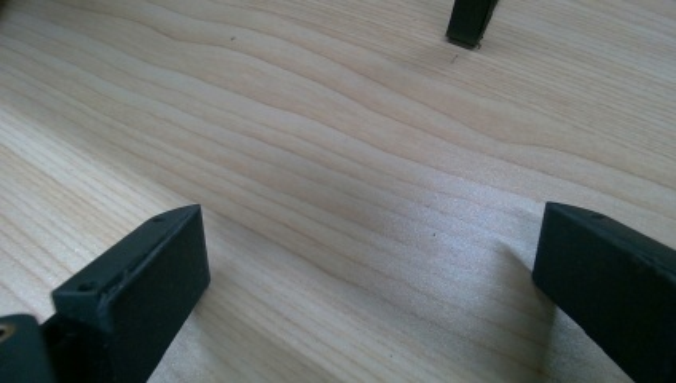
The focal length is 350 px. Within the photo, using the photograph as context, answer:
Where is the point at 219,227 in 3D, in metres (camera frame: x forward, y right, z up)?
(0.135, -0.046, -0.014)

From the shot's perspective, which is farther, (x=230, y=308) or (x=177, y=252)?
(x=230, y=308)

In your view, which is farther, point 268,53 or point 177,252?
point 268,53

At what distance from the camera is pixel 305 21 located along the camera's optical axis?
0.192m

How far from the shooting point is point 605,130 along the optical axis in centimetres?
15.4

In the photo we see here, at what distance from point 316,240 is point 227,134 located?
65 millimetres

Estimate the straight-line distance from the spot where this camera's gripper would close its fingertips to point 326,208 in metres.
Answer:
0.029

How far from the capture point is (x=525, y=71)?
0.172m

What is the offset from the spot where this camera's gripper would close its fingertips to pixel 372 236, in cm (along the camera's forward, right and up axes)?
(2.0, 0.4, -1.1)

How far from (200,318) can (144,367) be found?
1.40 inches

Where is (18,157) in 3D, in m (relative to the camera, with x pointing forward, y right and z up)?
(0.151, -0.140, 0.015)

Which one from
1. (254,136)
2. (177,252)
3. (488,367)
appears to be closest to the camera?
(177,252)

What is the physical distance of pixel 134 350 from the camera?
2.40 inches

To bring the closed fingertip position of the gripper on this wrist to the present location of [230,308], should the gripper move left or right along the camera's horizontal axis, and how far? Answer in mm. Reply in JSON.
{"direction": "left", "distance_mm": 46}

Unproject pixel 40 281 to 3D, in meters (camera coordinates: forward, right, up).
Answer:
(0.124, -0.107, -0.033)

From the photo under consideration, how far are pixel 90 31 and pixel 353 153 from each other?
0.167 m

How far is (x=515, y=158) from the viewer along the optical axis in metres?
0.147

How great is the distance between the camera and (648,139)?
151 millimetres

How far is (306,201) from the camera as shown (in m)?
0.139

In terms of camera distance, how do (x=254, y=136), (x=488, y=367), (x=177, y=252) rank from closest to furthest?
(x=177, y=252) < (x=488, y=367) < (x=254, y=136)

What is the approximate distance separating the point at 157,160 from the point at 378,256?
10.3 cm

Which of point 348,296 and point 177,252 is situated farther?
point 348,296

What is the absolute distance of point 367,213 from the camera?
13.7 centimetres

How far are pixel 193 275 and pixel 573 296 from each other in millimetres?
91

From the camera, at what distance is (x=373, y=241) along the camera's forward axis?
131 millimetres

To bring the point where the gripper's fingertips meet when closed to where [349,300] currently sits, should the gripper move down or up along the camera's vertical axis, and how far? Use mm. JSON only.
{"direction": "down", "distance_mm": 32}

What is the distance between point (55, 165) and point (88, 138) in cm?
1.7
